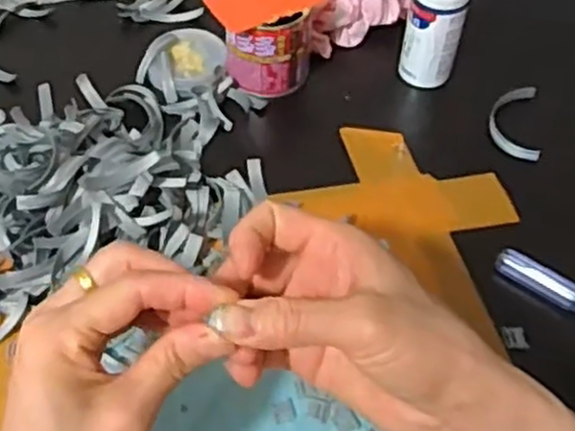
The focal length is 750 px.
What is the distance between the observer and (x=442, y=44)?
0.55 metres

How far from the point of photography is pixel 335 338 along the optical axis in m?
0.32

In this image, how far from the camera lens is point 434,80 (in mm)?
585

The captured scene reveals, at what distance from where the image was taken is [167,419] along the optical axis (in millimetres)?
426

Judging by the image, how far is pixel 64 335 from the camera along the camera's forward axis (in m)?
0.29

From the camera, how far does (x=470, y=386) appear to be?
1.066ft

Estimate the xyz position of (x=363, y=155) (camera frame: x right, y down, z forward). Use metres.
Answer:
(0.051, -0.044, 0.546)

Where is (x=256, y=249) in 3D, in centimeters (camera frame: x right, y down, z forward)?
(-1.5, 1.4, 33.8)

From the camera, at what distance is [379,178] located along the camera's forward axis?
1.766 feet

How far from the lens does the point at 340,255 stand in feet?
1.14

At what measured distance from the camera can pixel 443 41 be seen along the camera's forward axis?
55.2 centimetres

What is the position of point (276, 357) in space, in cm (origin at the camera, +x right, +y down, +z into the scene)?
(-0.7, 6.6, 36.2)
